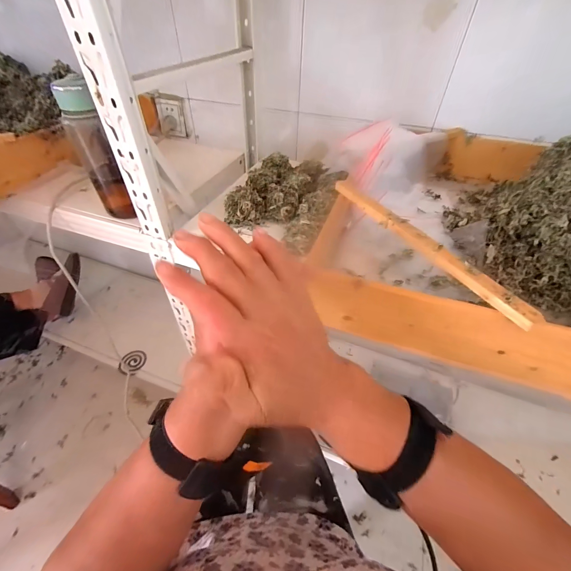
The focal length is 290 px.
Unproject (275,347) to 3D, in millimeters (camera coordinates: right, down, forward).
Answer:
(-7, 39, 184)

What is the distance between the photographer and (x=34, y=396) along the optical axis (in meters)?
0.996

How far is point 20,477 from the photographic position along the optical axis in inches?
33.70

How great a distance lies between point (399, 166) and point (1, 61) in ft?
3.365

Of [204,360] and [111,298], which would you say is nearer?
[204,360]

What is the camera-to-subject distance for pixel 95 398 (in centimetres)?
100.9

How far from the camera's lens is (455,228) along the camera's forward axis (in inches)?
19.29

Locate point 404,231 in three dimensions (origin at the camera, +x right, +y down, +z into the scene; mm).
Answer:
(137, -62, 336)

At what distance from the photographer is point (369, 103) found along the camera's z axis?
0.642m

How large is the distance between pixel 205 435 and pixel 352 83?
2.340 ft

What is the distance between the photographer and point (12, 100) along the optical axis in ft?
2.132

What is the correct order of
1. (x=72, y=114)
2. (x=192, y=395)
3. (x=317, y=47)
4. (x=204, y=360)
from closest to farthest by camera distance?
(x=204, y=360), (x=192, y=395), (x=72, y=114), (x=317, y=47)

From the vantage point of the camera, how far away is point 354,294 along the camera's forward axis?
0.299 m

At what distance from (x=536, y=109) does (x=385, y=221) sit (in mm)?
522

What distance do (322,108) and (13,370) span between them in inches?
52.97

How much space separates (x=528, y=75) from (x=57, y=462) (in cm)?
154.3

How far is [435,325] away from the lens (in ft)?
0.966

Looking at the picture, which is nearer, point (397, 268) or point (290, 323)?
point (290, 323)

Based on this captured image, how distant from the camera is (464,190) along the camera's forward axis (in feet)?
1.968

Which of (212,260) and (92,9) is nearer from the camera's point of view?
(212,260)

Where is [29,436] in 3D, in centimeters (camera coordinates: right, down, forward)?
(-82.1, 48.6, 92.6)

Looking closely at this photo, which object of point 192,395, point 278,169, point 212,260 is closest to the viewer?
point 212,260

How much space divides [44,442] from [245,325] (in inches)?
44.81
